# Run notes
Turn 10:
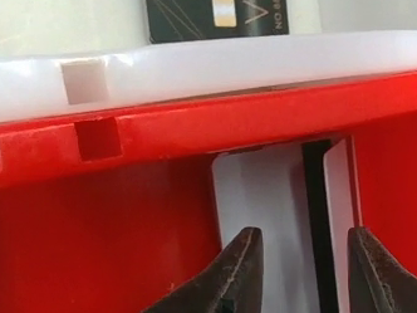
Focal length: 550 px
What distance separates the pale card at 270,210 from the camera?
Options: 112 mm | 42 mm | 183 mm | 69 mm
183 mm

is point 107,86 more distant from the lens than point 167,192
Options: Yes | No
No

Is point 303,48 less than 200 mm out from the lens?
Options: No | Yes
Yes

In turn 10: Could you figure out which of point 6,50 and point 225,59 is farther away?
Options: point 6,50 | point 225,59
point 6,50

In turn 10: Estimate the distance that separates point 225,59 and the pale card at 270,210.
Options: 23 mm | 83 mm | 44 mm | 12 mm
83 mm

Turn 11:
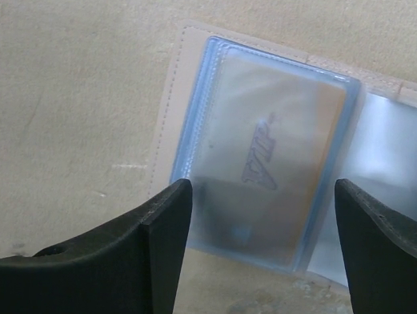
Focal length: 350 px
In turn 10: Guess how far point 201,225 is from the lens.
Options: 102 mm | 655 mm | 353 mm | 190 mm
190 mm

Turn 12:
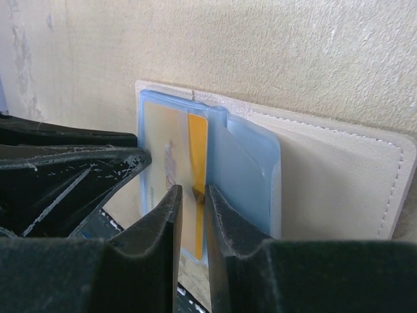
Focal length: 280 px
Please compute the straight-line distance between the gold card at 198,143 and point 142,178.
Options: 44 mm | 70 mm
70 mm

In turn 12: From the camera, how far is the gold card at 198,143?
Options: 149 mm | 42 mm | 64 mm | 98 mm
149 mm

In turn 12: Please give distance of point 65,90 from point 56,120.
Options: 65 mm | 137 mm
65 mm

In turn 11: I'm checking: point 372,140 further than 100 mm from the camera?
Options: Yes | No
Yes

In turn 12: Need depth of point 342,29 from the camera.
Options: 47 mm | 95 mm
95 mm

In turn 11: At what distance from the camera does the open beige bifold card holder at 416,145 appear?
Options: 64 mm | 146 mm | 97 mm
146 mm

